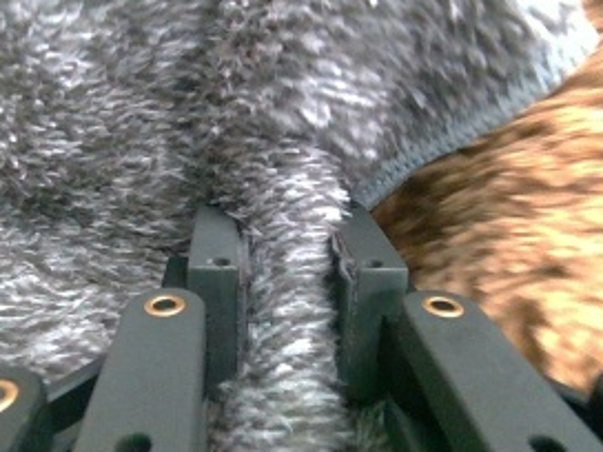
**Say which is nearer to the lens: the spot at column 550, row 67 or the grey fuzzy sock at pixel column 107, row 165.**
The spot at column 550, row 67

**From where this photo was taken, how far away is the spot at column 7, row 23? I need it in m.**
0.108 meters

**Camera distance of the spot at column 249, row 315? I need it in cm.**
8.6 centimeters

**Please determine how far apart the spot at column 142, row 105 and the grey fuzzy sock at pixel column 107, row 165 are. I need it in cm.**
1.8 centimeters

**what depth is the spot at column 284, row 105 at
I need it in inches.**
3.7 inches

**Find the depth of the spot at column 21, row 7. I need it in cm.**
10.8 centimeters

